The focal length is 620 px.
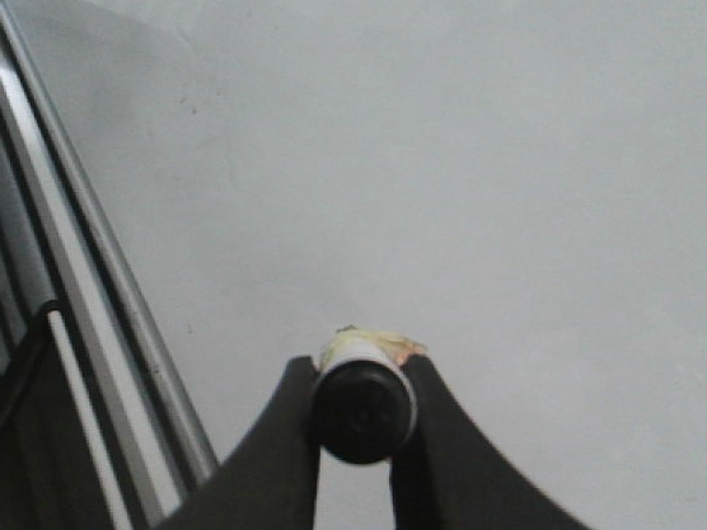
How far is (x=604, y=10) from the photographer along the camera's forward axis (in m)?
0.225

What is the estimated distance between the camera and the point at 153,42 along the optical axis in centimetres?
45.2

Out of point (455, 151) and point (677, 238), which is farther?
point (455, 151)

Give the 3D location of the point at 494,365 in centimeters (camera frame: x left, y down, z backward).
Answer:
(-5.5, 3.9, -24.5)

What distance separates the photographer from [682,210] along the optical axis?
20.3 cm

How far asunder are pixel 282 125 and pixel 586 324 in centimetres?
19.9

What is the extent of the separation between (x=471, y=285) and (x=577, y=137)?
0.071m

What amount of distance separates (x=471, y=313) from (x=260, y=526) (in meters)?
0.196

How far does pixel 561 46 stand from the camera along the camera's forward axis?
23.6 centimetres

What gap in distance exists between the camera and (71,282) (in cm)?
50.1

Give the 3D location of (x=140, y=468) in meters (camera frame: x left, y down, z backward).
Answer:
(0.133, 0.127, -0.401)

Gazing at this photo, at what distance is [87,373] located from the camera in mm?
490

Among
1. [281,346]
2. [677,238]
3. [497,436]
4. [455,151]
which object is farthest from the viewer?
[281,346]

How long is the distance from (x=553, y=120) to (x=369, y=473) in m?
0.171

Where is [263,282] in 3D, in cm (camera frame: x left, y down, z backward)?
(4.9, 1.0, -34.3)

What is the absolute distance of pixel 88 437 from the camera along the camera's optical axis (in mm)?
467

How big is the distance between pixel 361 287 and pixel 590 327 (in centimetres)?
10.9

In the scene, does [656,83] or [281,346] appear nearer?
[656,83]

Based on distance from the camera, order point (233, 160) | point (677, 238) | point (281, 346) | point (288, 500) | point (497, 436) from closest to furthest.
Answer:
point (288, 500) < point (677, 238) < point (497, 436) < point (281, 346) < point (233, 160)

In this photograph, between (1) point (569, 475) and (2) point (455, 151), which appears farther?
(2) point (455, 151)

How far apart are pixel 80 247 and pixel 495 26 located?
1.300 ft

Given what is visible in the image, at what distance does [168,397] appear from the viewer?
1.284 ft

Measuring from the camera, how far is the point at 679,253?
0.203 meters
